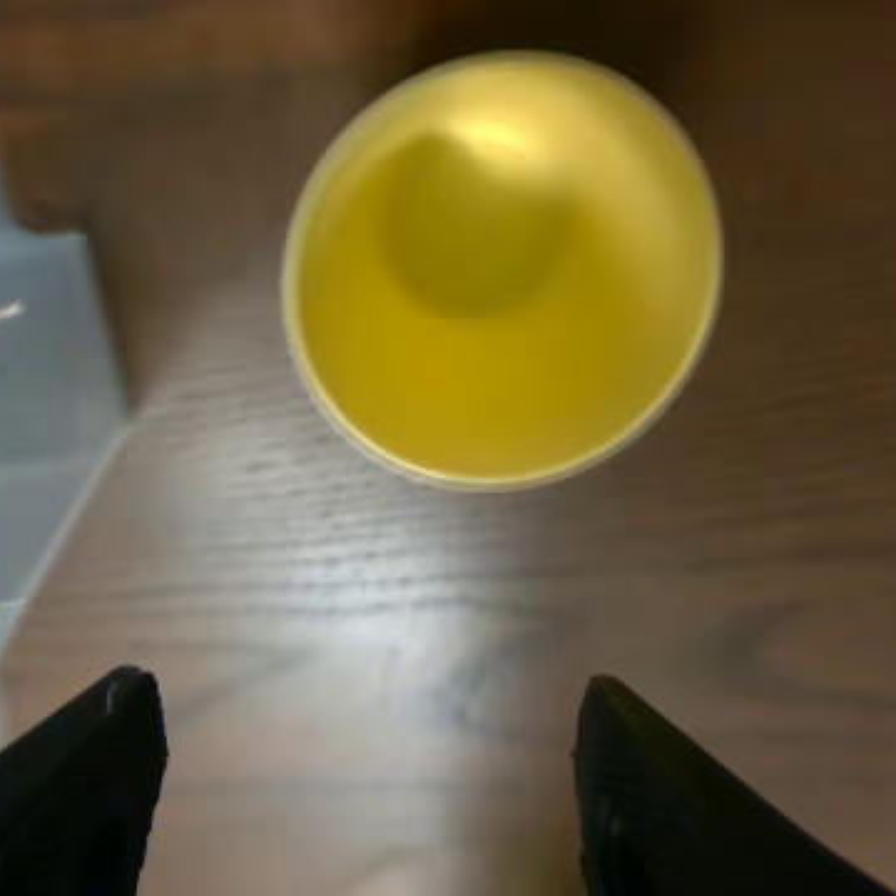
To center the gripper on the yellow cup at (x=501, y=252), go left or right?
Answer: Right.
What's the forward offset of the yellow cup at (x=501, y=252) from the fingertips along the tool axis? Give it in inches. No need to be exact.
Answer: 6 in.
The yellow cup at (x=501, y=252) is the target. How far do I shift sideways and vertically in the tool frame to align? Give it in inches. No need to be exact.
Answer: Right: 1 in, up: 1 in.
